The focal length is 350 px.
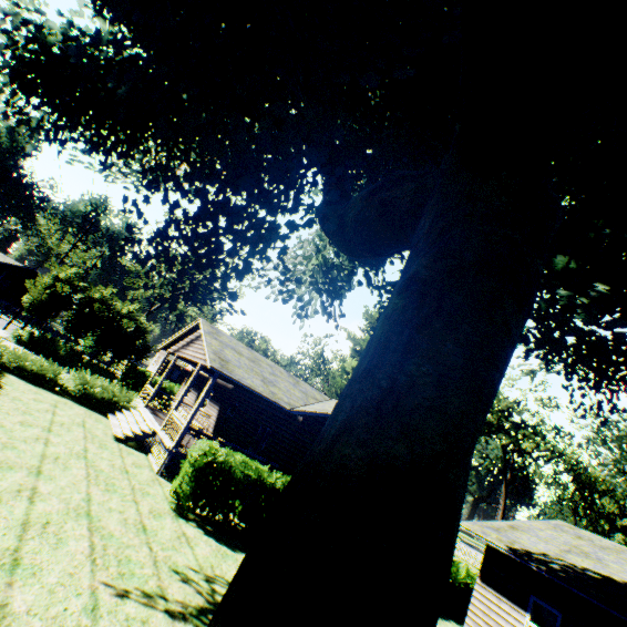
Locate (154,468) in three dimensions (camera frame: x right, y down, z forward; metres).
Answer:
(-6.43, 6.20, 14.49)

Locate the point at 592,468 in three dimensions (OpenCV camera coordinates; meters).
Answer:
(45.67, 25.13, 59.24)

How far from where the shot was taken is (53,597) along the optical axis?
5567mm

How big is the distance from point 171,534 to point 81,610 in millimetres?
4269

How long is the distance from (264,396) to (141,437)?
5929 mm

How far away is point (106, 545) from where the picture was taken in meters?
7.62

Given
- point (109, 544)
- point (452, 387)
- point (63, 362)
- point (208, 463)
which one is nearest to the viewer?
point (452, 387)

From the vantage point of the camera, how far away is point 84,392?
1908cm

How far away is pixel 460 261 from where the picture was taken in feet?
10.1

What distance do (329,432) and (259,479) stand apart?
1073 centimetres

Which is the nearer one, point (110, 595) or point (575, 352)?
point (110, 595)

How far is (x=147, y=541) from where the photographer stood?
8.68m

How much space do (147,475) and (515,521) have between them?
15.9 metres

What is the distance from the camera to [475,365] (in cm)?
286

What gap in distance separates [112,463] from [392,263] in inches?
494

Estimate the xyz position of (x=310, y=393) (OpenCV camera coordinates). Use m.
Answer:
(-0.17, 4.83, 21.80)

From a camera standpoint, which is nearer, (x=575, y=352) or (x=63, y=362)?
(x=575, y=352)

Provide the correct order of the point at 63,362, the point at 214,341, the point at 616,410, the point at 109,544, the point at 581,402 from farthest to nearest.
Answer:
1. the point at 63,362
2. the point at 214,341
3. the point at 581,402
4. the point at 616,410
5. the point at 109,544

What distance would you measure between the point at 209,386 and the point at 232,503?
15.5ft

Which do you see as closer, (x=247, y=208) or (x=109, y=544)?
(x=247, y=208)

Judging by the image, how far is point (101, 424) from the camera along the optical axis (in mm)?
16731

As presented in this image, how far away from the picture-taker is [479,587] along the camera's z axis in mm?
14195

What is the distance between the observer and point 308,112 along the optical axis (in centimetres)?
472
